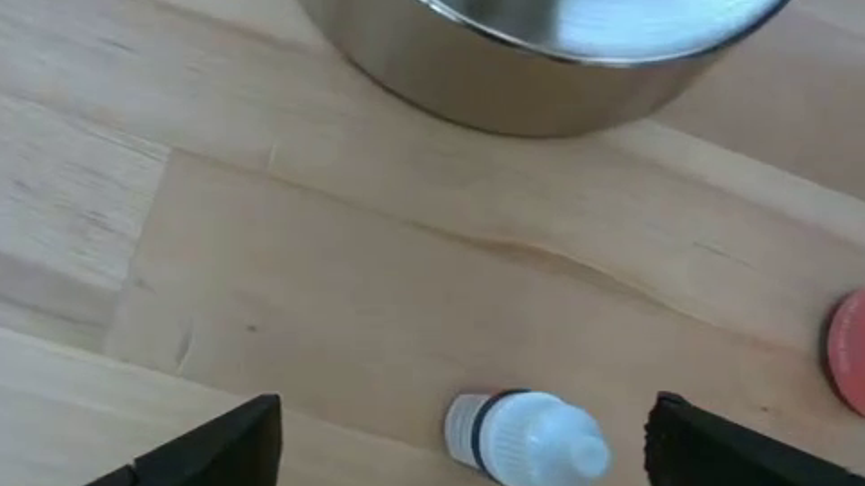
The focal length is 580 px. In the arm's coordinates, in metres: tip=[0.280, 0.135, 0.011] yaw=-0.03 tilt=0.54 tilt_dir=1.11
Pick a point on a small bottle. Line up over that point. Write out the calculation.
Small bottle: pixel (521, 436)
Where the gripper would land: (408, 416)
Offset right in the picture ~ 0.008 m
Offset up in the picture ~ -0.002 m
Picture right, in the arm's axes = (cos(yaw), sin(yaw)) = (cos(-0.03), sin(-0.03)) = (1.000, -0.030)
Picture up, in the arm's axes = (-sin(yaw), cos(yaw)) = (0.030, 1.000)
Move = offset right * picture right + offset up * picture up = 0.008 * (1.000, -0.030) + (-0.002) * (0.030, 1.000) = (0.008, -0.002) m
Goal = tip + move = (0.280, 0.135) + (0.008, -0.002) = (0.288, 0.133) m
Length of the move = sqrt(0.008**2 + (-0.002)**2) = 0.008 m
Lined up to begin with (within 0.02 m)? 0.008 < 0.02, so yes
